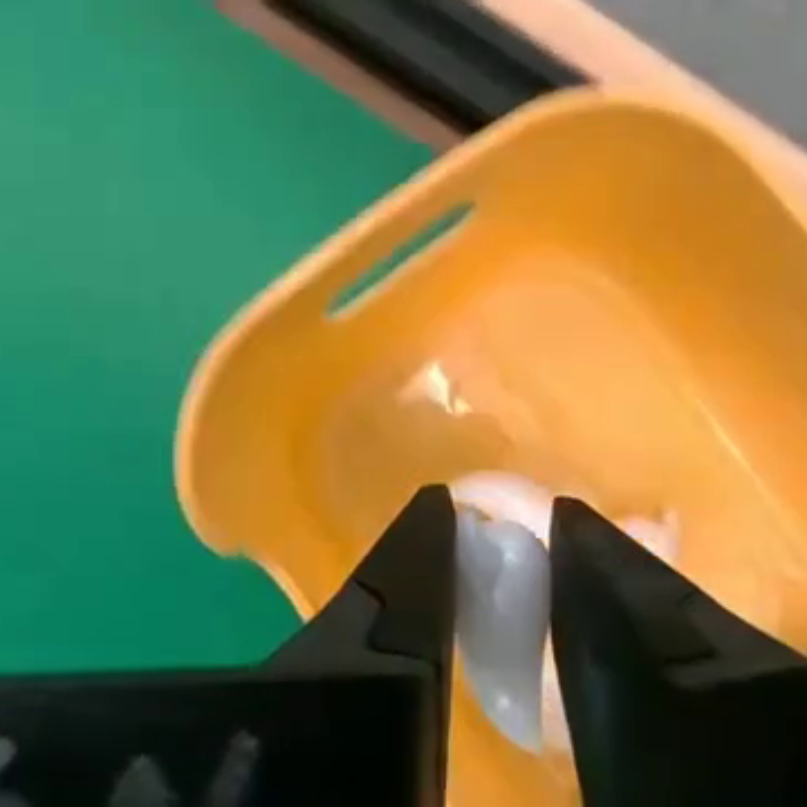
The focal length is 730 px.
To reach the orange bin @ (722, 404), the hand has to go right.
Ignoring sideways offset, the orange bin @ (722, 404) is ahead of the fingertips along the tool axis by 2.3 in.
